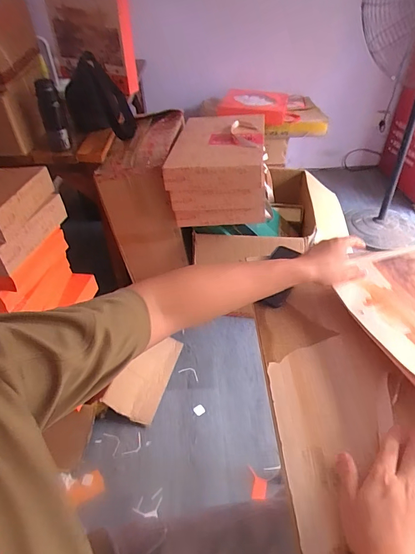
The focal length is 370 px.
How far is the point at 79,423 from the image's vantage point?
4.142 ft

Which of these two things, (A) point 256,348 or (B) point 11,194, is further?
(A) point 256,348

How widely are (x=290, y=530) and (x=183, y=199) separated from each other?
98.4 cm

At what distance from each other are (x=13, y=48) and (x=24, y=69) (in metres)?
0.23

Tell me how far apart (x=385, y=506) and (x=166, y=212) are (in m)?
1.13

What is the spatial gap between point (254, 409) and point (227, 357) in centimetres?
26.0

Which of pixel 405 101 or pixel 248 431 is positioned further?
pixel 405 101

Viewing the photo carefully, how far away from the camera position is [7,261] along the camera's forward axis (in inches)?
35.74

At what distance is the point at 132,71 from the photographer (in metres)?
1.67

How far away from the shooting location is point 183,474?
1216 millimetres

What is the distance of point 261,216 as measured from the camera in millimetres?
1295

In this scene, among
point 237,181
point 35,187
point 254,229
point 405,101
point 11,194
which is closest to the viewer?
point 11,194

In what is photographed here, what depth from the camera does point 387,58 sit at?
158.2cm

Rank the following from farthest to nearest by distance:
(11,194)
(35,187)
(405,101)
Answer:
(405,101), (35,187), (11,194)

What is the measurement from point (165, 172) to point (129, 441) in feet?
3.00

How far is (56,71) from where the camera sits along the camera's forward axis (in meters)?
1.69

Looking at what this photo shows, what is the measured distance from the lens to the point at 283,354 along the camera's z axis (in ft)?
1.99

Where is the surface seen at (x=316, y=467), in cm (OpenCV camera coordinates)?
(13.9, 24.3, 47.6)

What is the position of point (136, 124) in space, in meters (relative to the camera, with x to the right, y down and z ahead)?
(-0.287, -0.618, 1.510)

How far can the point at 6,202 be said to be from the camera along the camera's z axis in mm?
887

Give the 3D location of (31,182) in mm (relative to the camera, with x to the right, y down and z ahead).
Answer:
(-472, -253, 1000)

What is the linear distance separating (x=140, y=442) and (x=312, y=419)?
926 millimetres

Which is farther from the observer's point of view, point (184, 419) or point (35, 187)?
point (184, 419)
